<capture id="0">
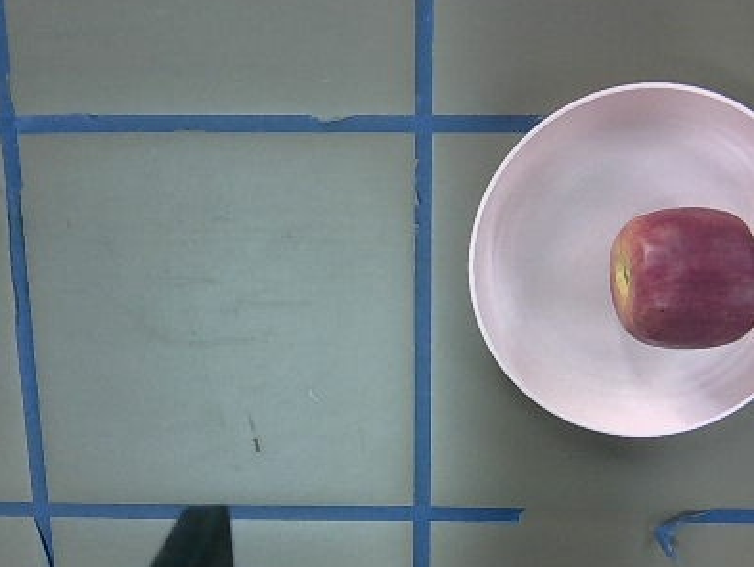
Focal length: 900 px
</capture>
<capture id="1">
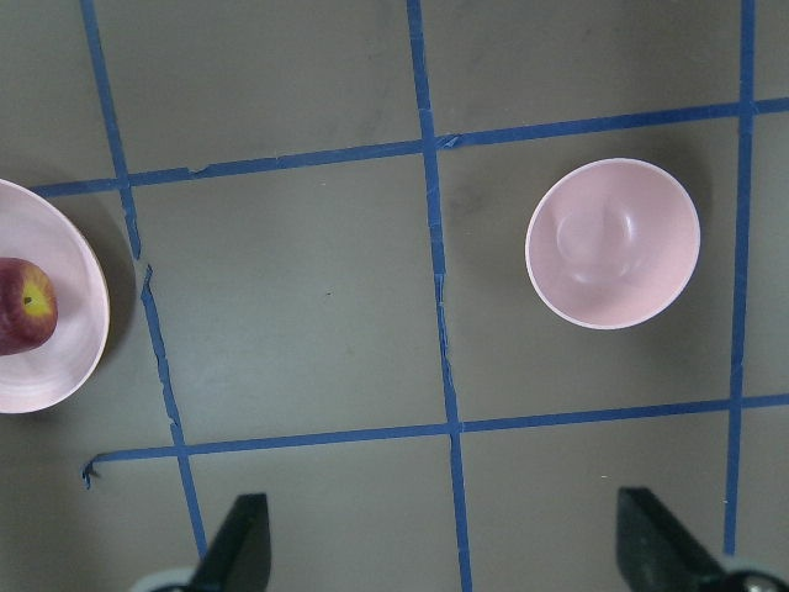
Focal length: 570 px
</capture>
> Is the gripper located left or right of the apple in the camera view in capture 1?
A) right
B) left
A)
